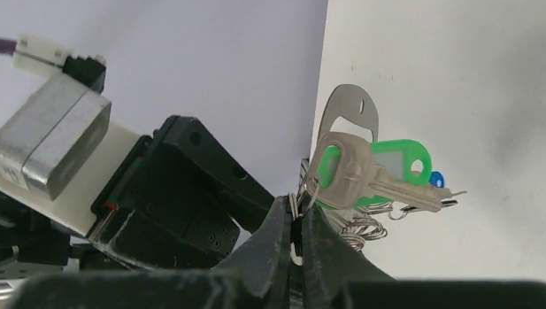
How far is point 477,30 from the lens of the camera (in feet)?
1.08

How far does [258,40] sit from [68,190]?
611mm

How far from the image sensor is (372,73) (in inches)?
21.21

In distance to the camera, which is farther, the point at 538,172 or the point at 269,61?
the point at 269,61

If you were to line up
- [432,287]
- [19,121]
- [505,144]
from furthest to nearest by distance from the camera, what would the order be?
[505,144] → [19,121] → [432,287]

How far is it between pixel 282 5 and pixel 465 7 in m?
0.43

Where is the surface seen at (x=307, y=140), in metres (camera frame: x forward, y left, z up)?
(0.877, -0.081, 0.033)

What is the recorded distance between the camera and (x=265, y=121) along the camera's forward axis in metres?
0.83

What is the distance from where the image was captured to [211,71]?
75.4cm

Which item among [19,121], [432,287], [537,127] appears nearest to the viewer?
[432,287]

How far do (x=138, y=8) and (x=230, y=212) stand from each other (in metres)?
0.57

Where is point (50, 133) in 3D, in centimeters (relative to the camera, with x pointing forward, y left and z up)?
(15.3, 8.5, 0.8)

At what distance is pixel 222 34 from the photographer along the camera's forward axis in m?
0.72

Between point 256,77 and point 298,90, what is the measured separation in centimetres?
9.6

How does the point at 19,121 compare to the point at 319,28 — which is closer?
the point at 19,121

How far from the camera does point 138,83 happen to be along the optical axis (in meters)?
0.74

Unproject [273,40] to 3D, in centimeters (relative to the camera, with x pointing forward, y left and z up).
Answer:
(74.5, -0.1, 22.2)

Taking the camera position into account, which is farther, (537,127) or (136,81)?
(136,81)

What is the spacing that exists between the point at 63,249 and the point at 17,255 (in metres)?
0.03

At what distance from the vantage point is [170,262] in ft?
0.64

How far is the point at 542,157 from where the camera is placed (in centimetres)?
26.7

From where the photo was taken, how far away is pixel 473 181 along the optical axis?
33.8cm

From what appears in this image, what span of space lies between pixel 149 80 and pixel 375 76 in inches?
17.05
